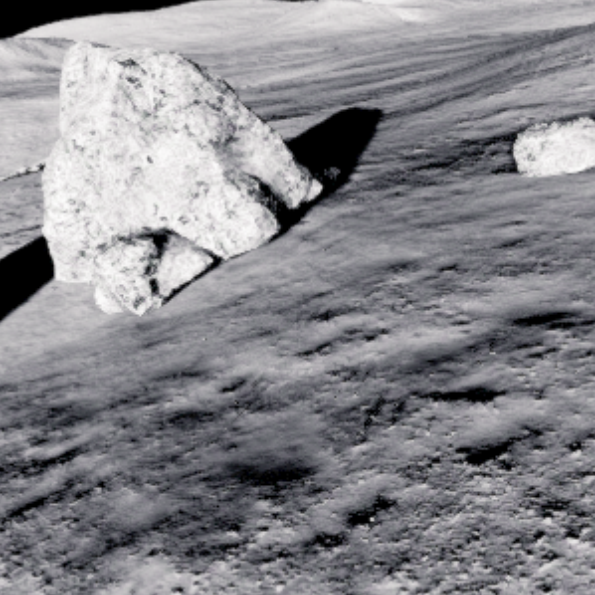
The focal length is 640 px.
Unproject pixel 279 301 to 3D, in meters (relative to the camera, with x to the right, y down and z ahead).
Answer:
(-0.26, 0.01, 12.90)

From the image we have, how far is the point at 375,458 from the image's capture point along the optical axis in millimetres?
7049

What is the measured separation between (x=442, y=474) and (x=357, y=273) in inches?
259

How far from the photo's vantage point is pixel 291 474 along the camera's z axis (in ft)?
24.0

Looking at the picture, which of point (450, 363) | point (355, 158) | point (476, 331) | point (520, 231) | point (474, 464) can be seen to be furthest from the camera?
point (355, 158)

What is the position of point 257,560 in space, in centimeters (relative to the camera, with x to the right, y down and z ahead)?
(-28, 228, 634)

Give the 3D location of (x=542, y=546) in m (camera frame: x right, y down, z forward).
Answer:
(2.04, 2.03, 5.36)

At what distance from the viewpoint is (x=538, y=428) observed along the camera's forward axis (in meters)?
6.61

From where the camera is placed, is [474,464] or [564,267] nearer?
[474,464]

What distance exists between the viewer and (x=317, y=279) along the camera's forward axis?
1324 cm

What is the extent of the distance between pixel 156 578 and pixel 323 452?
1.93 metres

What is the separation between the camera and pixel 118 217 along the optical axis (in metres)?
15.8

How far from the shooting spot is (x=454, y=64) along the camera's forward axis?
6849 cm

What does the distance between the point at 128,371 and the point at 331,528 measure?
6945mm

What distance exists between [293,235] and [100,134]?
505cm

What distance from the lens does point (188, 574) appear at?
648cm

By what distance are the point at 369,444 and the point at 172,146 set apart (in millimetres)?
10791

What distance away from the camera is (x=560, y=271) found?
31.9 feet

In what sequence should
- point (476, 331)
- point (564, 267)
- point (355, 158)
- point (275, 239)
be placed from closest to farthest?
point (476, 331)
point (564, 267)
point (275, 239)
point (355, 158)

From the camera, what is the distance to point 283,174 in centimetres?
1701

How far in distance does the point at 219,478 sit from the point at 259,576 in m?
1.77

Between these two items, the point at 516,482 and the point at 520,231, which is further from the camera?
the point at 520,231

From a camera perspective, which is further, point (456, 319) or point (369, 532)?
point (456, 319)
